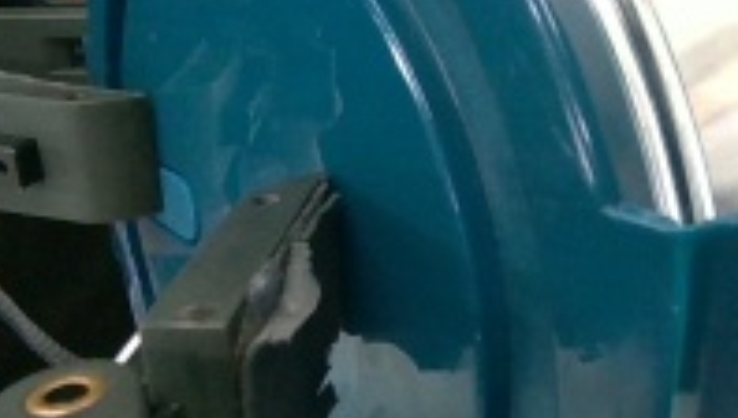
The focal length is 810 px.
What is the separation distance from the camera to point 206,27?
12.1 centimetres

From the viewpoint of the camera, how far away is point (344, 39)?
0.088 metres

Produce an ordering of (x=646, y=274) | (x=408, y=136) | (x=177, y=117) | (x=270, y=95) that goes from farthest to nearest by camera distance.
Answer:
(x=177, y=117) → (x=270, y=95) → (x=408, y=136) → (x=646, y=274)

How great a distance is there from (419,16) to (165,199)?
0.096m

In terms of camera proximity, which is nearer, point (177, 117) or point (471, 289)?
point (471, 289)

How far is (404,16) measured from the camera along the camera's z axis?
0.079m

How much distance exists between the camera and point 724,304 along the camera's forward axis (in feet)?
0.186

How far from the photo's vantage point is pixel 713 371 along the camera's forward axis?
58mm

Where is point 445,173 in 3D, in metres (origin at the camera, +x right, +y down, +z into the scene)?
(0.007, -0.003, 0.074)

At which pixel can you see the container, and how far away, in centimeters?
(326, 113), 9.3 centimeters

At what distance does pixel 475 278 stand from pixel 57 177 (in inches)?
3.94

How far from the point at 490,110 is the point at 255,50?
0.046m

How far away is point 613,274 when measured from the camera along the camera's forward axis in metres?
0.061

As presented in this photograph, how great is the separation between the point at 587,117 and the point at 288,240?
0.031 m

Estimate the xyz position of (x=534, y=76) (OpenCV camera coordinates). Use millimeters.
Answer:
(13, -11, 64)

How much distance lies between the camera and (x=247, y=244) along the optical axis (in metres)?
0.077

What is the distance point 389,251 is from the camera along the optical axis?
85mm
